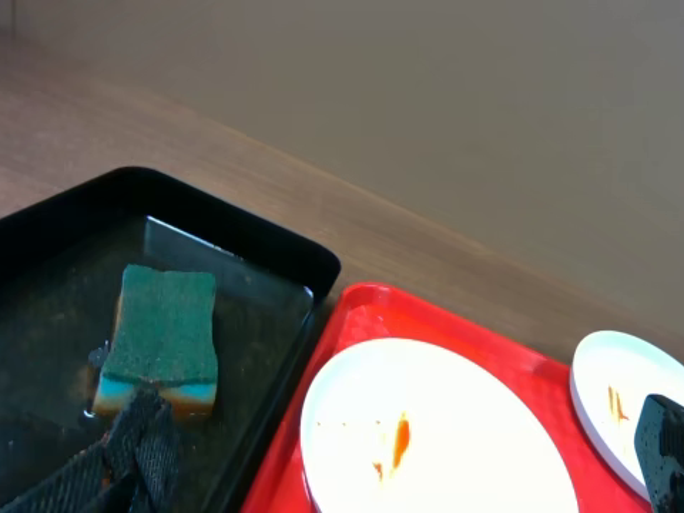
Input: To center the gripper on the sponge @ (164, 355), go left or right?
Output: left
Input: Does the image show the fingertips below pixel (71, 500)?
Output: nope
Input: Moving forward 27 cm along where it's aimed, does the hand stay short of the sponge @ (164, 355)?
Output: nope
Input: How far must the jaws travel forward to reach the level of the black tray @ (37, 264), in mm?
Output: 189
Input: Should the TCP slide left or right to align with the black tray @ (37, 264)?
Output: left
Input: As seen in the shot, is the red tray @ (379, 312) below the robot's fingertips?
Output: nope
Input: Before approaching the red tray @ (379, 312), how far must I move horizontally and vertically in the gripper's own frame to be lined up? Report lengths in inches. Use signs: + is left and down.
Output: 0.9, 6.0
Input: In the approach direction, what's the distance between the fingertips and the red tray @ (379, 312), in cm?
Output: 27.5
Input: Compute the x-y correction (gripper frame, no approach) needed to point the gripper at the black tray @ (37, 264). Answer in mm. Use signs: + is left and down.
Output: 236, 60
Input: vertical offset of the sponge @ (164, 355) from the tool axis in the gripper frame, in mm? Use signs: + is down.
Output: 86
